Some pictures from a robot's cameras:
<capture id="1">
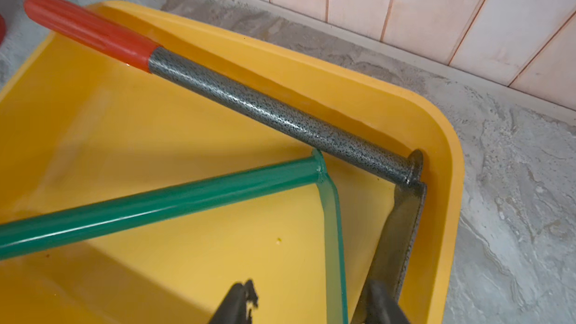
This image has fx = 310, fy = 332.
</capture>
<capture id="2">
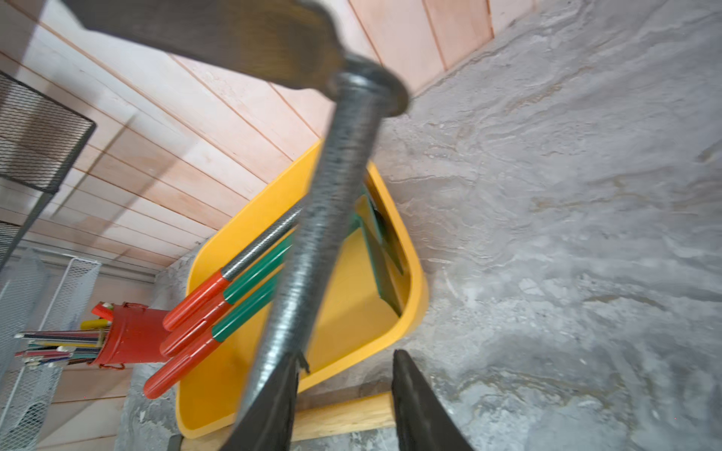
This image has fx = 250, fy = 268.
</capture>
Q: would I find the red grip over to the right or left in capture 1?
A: left
